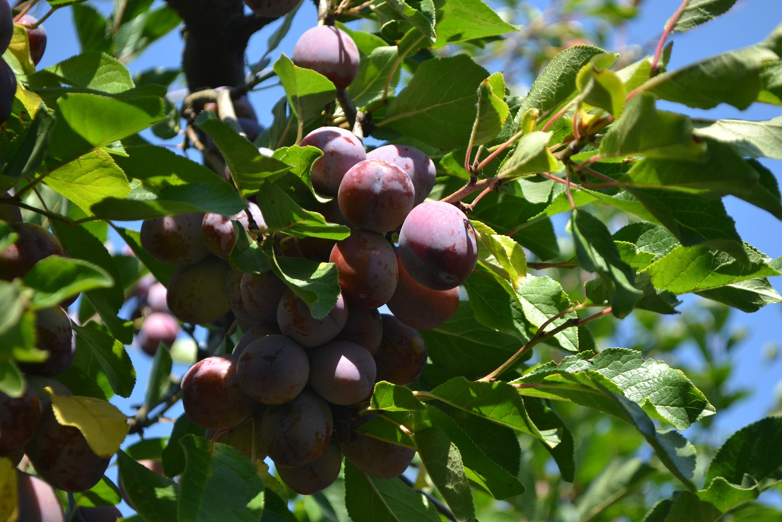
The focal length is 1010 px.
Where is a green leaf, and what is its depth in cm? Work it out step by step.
Pixel: (623, 381)
Edges: (514, 381), (712, 406)
Apparent span = √((712 − 514)² + (406 − 381)²) = 200 px
Actual span ≈ 7.8 cm
Distance from the camera = focal length × actual span / apparent span = 1010 × 7.8 / 200 = 39.4 cm
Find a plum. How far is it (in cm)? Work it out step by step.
Pixel: (438, 246)
Edges: (426, 201), (449, 289)
Apparent span = √((449 − 426)² + (289 − 201)²) = 91 px
Actual span ≈ 3.3 cm
Distance from the camera = focal length × actual span / apparent span = 1010 × 3.3 / 91 = 36.6 cm
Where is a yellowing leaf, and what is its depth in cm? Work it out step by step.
Pixel: (92, 421)
Edges: (46, 390), (122, 441)
Apparent span = √((122 − 46)² + (441 − 390)²) = 92 px
Actual span ≈ 3.2 cm
Distance from the camera = focal length × actual span / apparent span = 1010 × 3.2 / 92 = 35.1 cm
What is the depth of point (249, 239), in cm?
38.2
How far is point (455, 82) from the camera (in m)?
0.43
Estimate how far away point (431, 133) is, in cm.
44.8
